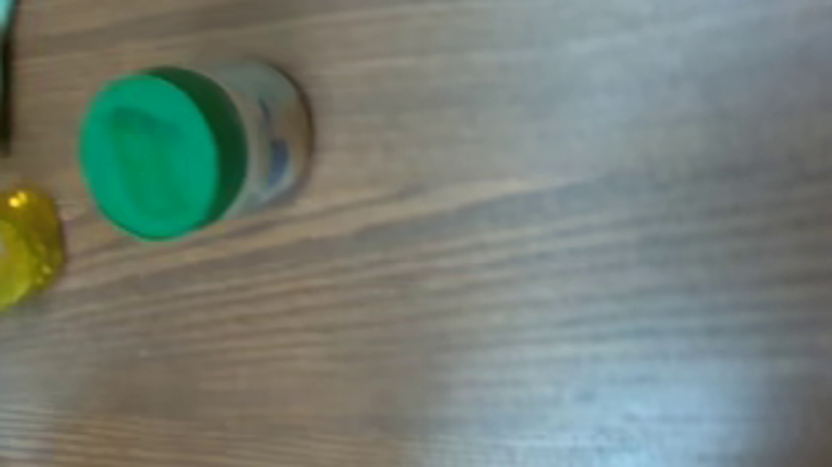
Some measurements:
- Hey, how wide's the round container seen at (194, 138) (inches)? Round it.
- 2 inches
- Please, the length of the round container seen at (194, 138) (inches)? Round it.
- 4 inches
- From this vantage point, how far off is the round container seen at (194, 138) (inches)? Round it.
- 13 inches
